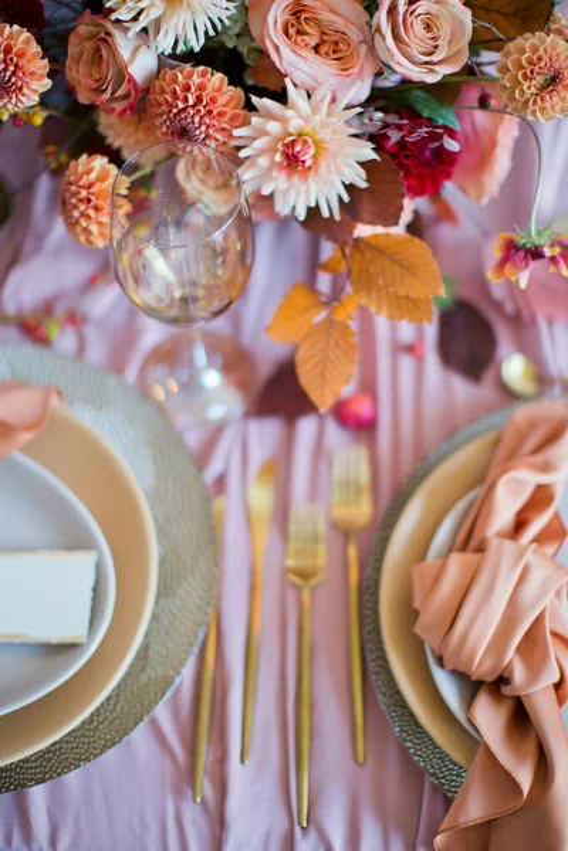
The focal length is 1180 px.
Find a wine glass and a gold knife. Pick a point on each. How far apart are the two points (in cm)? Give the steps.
Wine glass: at (185, 274), depth ≈ 72.6 cm
Gold knife: at (254, 609), depth ≈ 79.2 cm
Offset in the image plane ≈ 22.1 cm
Depth offset = 79.2 - 72.6 = 6.6 cm
Total distance = √(offset in the image plane² + depth offset²) = √(22.1² + 6.6²) = 23.1 cm
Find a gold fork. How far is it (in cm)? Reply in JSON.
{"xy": [304, 577], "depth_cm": 80.1}
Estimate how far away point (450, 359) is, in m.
0.901
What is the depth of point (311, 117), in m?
0.666
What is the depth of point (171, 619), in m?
0.739
